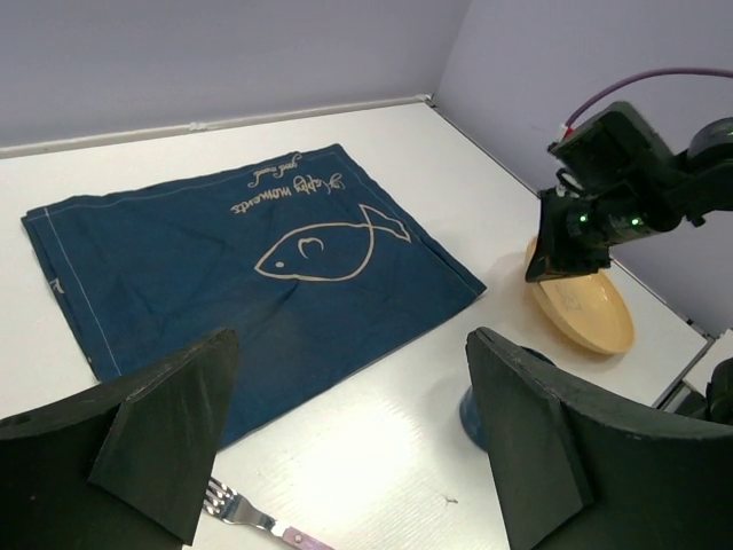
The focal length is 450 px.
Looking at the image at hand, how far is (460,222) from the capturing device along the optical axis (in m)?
0.719

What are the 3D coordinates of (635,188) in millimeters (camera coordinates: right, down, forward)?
(236, -83, 395)

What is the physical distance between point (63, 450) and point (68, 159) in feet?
2.157

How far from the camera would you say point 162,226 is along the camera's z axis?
1.794 ft

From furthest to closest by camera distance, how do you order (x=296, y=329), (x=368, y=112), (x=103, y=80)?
(x=368, y=112) → (x=103, y=80) → (x=296, y=329)

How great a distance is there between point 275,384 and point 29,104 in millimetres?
485

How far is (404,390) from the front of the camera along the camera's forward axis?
490 millimetres

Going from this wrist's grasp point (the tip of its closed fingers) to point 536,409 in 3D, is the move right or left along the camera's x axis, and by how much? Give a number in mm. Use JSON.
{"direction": "right", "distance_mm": 38}

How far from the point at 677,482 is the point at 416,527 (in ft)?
1.318

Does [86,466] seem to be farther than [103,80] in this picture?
No

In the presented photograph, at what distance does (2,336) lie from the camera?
1.356ft

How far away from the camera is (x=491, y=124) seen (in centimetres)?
93.5

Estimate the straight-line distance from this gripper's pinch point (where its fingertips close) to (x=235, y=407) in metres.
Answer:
0.317

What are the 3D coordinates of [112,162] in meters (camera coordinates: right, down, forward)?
(-0.349, -0.162, 0.603)

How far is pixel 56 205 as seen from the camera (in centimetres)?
52.2

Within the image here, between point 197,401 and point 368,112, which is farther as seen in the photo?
point 368,112

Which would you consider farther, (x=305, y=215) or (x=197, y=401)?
(x=305, y=215)

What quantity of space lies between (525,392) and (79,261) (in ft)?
1.722

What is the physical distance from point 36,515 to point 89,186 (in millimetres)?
611

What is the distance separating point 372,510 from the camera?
1.312ft

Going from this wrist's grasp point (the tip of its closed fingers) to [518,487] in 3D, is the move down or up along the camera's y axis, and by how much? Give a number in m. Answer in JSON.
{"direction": "down", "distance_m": 0.028}

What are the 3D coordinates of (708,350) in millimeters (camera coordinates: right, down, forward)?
(515, 104, 673)

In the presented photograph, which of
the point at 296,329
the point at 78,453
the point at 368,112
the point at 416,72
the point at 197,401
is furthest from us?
the point at 416,72

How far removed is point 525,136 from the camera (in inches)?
34.83

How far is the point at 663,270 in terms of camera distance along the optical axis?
759 mm

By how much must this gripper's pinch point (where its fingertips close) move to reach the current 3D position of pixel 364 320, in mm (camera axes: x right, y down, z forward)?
(0, 30, 388)

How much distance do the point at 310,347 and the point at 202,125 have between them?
44.0 centimetres
